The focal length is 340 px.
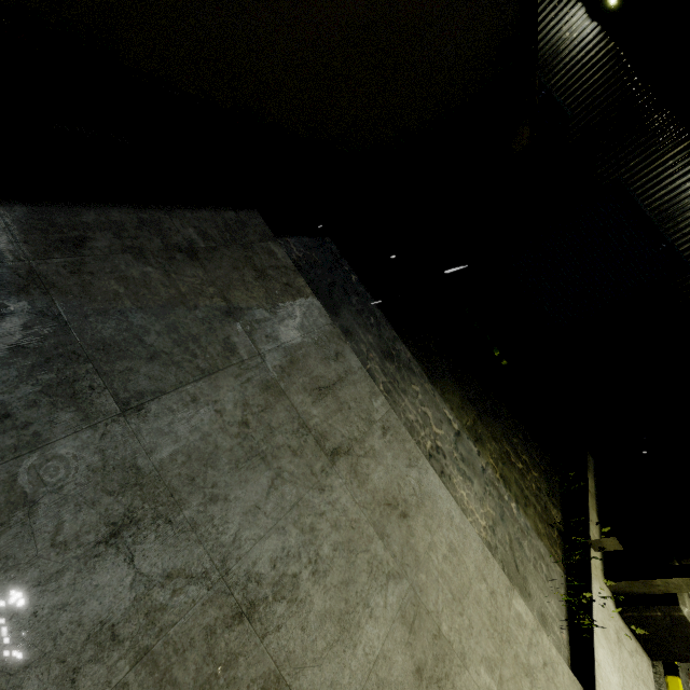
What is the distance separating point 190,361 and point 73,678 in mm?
1849

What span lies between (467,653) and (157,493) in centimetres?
309

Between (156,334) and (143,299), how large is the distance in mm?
335

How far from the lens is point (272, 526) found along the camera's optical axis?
256 cm

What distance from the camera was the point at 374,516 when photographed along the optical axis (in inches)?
126

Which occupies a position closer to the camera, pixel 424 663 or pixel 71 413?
pixel 71 413

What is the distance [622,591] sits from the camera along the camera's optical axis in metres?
5.85

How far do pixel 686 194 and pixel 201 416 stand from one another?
37.9 feet

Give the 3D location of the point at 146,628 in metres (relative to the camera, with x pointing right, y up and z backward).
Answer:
(-1.07, -1.53, -1.86)

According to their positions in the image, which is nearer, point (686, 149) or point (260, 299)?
point (260, 299)

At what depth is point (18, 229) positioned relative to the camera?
2.45 meters

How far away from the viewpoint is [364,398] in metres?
3.95

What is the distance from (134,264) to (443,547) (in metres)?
4.00

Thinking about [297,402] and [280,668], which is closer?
[280,668]

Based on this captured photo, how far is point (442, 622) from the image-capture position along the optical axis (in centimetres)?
311

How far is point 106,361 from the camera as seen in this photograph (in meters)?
2.39

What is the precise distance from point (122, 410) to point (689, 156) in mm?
12086

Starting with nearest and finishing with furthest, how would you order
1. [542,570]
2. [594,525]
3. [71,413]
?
[71,413]
[542,570]
[594,525]

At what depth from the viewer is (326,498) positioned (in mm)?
2973

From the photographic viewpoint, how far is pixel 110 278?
2.70 m

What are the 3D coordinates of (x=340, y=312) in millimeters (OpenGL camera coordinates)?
(-77, 523, -5492)

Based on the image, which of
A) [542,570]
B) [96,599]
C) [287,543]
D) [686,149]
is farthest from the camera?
[686,149]

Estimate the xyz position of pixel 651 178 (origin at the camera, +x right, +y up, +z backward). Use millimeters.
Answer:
(7522, 4085, -8461)
